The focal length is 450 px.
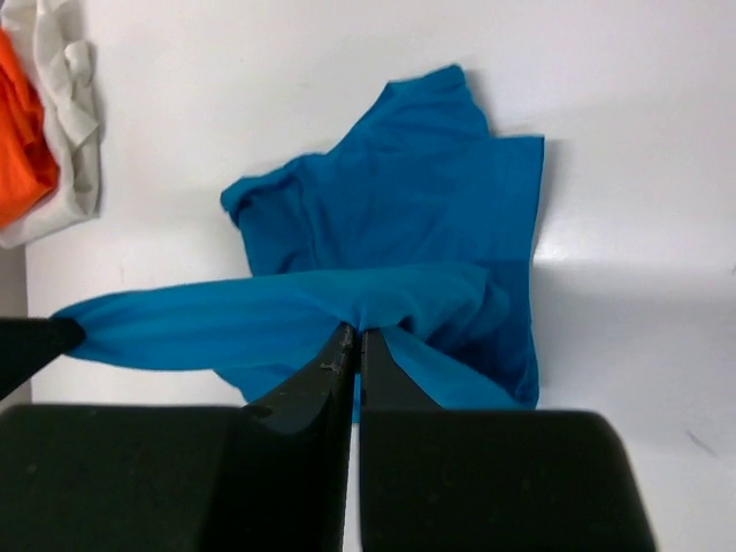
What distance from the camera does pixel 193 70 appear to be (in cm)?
41.9

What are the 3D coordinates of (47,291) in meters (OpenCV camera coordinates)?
(-0.416, 0.024, 0.561)

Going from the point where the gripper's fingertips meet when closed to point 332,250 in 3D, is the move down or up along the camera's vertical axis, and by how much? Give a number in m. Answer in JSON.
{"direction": "up", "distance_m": 0.036}

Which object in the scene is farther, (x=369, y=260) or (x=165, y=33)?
(x=165, y=33)

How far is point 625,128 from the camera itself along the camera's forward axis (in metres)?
0.251

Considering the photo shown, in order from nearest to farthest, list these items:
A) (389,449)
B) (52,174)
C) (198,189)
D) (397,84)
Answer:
1. (389,449)
2. (397,84)
3. (198,189)
4. (52,174)

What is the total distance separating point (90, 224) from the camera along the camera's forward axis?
1.677 ft

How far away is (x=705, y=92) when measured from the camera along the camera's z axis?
0.763ft

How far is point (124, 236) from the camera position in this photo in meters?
0.480

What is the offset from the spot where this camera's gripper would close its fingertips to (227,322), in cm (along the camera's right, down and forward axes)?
(-5.7, 0.2, 3.7)

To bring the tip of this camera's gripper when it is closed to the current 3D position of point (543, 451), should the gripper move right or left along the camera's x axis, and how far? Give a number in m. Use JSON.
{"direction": "right", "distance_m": 0.018}

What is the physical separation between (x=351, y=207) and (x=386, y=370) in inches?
9.25

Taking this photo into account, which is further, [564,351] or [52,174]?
[52,174]

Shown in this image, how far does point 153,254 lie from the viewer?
1.496ft

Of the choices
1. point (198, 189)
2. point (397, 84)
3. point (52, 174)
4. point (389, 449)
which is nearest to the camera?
point (389, 449)

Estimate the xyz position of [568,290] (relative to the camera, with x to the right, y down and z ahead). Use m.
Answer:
(0.113, 0.011, 0.268)

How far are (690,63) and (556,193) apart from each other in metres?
0.092

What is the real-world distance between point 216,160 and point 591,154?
30.9 cm

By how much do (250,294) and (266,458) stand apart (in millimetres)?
137

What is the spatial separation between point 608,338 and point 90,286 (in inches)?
20.92

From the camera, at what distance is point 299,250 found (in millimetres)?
346

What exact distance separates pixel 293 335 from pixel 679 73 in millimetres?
242

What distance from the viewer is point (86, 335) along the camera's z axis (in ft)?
0.822

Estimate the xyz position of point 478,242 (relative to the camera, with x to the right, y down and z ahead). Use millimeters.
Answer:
(64, -20, 288)

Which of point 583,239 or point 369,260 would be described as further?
point 369,260

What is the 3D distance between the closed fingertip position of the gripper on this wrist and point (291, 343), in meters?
0.038

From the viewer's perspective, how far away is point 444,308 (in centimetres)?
19.2
